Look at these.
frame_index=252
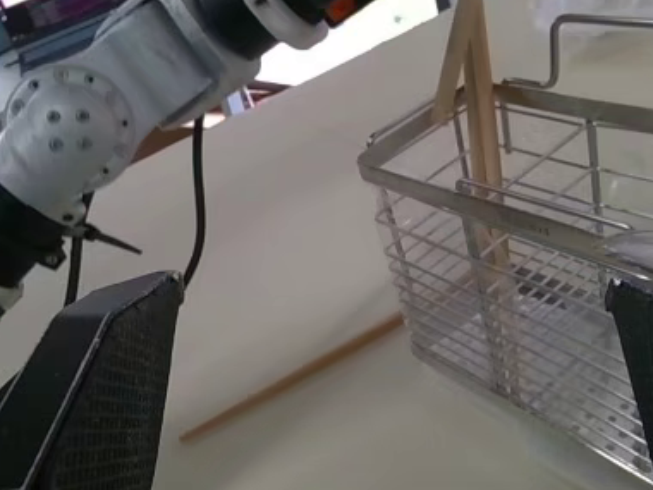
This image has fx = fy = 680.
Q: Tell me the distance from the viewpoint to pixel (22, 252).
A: ~0.289 m
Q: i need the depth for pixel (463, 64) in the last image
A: ~0.309 m
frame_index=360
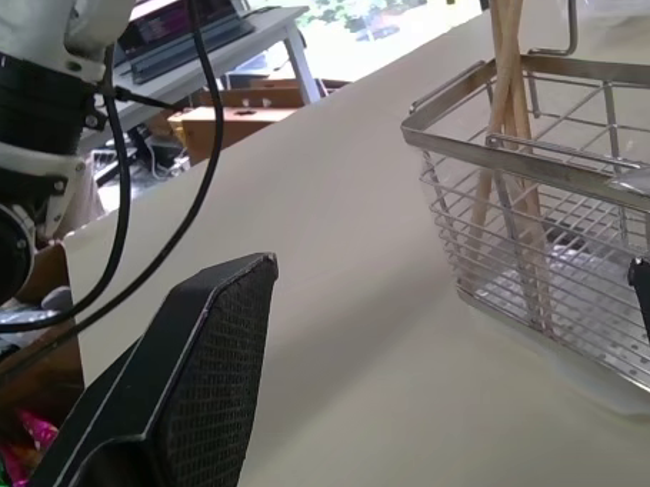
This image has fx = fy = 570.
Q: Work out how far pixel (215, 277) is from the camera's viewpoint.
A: ~0.083 m
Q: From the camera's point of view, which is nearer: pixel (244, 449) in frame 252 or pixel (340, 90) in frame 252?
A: Pixel (244, 449) in frame 252
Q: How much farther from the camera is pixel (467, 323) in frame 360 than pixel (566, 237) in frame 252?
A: 0.139 m
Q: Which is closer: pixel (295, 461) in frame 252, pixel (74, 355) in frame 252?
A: Pixel (74, 355) in frame 252
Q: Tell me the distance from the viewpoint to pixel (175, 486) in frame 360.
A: ~0.062 m
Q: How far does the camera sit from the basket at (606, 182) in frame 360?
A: ~0.188 m
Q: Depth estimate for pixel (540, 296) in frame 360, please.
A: ~0.296 m
